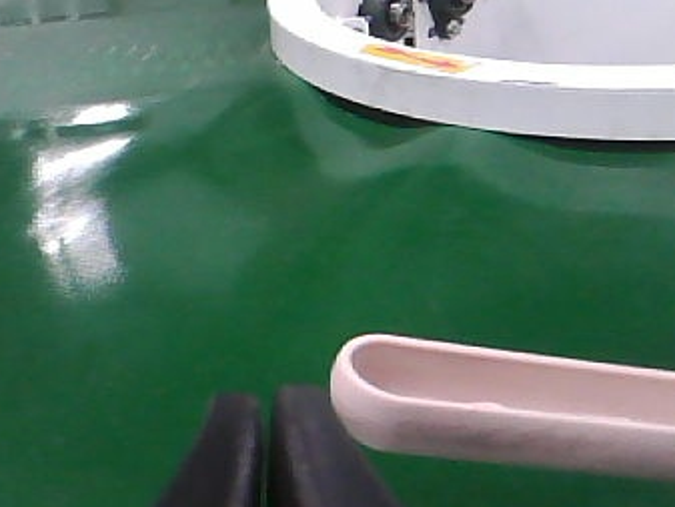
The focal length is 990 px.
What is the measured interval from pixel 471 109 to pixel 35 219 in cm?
26.7

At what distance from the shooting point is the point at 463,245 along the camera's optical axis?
0.492 m

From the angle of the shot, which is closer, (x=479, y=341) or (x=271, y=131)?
(x=479, y=341)

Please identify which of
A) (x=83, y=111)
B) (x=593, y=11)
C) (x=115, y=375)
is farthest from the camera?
(x=593, y=11)

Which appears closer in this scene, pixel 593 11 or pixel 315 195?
pixel 315 195

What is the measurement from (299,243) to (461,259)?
0.083m

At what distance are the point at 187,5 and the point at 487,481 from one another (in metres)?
0.733

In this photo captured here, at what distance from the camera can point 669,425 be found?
24.6 centimetres

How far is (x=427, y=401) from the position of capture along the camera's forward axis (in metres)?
0.234

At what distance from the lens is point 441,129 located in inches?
24.56

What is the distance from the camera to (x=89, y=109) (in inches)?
27.99

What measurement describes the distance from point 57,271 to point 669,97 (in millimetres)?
344

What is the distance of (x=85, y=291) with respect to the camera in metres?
0.476

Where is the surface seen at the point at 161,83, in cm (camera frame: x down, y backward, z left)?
(-13.1, -75.2, 13.6)

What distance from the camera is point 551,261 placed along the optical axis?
18.66 inches

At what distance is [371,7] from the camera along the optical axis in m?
0.937

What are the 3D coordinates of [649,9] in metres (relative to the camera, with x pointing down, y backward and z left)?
(-0.266, -1.099, -0.338)

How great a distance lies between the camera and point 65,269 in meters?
0.496

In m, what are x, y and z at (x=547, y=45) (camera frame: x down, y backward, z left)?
(-0.233, -1.119, -0.234)

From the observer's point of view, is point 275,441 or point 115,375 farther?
point 115,375

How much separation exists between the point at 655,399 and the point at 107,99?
549 mm

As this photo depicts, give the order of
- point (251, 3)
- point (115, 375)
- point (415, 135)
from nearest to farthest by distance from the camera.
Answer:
point (115, 375) → point (415, 135) → point (251, 3)

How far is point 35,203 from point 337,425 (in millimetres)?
492
